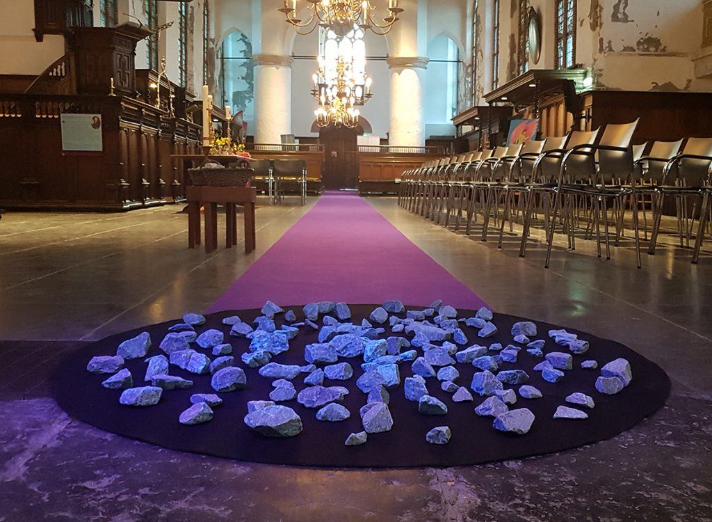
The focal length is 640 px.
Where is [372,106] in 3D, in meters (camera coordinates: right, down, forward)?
(0.65, -6.19, 25.66)

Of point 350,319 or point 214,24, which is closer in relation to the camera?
point 350,319

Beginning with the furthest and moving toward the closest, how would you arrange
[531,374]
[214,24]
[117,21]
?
[214,24]
[117,21]
[531,374]

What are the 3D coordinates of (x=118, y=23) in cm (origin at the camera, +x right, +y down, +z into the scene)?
(-519, -519, 1403)

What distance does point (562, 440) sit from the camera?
118 centimetres

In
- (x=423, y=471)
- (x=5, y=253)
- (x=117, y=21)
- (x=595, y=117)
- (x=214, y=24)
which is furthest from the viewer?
(x=214, y=24)

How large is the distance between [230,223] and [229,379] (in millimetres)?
3291

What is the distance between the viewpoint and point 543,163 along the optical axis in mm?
5109

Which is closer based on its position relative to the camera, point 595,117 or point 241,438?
point 241,438

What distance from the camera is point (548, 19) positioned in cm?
1298

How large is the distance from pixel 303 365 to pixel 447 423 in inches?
20.1

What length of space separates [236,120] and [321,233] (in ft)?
32.5

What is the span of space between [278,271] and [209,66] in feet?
66.6

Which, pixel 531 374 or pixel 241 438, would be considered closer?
pixel 241 438

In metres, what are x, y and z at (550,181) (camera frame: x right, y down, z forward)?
(1.80, -0.74, 5.93)

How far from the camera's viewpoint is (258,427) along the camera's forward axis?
1194 millimetres

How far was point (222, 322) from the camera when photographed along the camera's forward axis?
2.16 meters

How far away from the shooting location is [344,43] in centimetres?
2541

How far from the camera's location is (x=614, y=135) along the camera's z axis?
4.62 meters

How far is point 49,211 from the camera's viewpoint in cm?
902

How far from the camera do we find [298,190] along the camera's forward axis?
1795cm

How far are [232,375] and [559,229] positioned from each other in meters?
5.68

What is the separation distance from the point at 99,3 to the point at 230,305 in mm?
12617
